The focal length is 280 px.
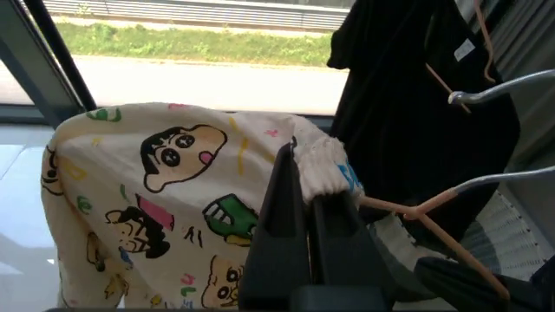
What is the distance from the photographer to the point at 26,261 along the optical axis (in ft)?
2.871

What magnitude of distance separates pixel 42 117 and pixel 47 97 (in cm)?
18.3

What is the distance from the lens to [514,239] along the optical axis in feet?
2.748

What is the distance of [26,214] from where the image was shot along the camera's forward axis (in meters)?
0.950

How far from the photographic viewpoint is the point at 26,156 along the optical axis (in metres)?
1.068

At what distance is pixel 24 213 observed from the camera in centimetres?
95.1

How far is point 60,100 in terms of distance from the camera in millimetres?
1058

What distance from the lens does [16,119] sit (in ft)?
3.697

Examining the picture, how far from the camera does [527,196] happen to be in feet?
4.462

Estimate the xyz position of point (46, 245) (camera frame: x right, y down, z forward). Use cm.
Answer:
(-73.7, 28.6, 90.7)

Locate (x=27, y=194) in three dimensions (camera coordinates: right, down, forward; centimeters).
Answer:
(-86.9, 13.2, 98.8)

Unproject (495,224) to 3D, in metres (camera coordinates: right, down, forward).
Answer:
(0.695, 0.215, 0.893)

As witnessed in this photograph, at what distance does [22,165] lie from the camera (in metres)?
1.046
